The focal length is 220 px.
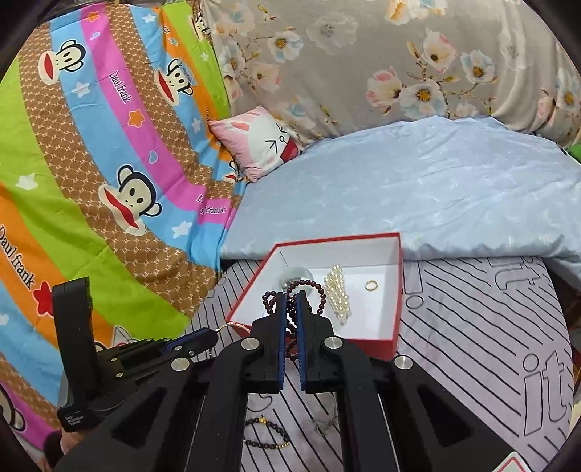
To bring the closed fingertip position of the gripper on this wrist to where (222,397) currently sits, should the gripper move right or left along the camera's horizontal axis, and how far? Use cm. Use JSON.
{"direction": "left", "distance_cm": 2.0}

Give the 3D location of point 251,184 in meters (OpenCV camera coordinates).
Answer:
(-0.170, -0.254, 0.922)

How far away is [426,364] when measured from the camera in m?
0.200

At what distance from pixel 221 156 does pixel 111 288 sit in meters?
0.736

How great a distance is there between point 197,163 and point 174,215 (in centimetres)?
26.9

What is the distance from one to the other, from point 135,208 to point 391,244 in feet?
2.005

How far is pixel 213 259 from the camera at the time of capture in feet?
1.790

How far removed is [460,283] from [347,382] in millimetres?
306

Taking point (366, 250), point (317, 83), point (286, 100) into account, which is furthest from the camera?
point (286, 100)

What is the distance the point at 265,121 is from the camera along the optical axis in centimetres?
96.0

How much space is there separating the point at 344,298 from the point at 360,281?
2.25 inches

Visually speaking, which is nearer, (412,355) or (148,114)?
(412,355)

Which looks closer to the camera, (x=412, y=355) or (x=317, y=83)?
(x=412, y=355)

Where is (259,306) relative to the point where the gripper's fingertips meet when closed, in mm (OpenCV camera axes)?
(-56, 69, 239)

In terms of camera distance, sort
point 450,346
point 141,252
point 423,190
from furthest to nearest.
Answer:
point 141,252
point 423,190
point 450,346

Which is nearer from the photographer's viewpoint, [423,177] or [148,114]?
[423,177]

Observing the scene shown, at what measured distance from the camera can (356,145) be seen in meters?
0.865

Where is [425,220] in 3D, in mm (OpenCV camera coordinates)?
(236, -41, 346)

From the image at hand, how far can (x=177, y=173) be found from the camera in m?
0.665

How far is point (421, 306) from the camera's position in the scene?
266 mm

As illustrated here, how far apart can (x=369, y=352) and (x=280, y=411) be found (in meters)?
0.133

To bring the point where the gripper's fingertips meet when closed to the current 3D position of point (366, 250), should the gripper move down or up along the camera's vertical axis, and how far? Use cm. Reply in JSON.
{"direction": "up", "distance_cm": 2.7}

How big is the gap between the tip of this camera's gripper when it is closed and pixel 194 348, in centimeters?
11.6

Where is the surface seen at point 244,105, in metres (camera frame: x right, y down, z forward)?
(-0.244, -0.713, 0.982)

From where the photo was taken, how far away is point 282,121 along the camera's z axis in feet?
3.456

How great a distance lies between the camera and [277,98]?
956mm

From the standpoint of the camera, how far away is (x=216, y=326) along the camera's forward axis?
1.261ft
